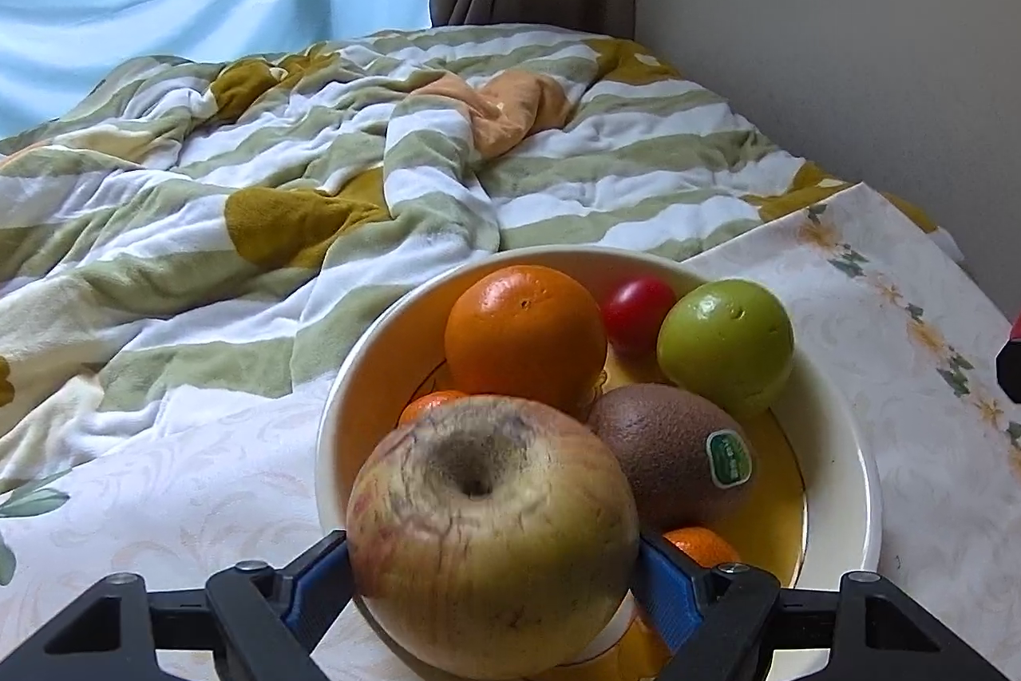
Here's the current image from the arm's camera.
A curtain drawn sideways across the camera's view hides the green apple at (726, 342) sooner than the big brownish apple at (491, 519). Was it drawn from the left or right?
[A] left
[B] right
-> B
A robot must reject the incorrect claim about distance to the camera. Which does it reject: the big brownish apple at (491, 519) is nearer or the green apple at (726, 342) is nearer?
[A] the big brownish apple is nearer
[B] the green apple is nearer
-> B
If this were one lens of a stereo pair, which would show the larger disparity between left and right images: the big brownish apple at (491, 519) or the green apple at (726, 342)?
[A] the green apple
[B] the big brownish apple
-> B
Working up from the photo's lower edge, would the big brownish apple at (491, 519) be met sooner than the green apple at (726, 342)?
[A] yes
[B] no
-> A
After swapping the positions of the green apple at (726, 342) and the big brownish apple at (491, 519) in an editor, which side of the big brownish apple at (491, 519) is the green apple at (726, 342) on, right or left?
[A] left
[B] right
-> A
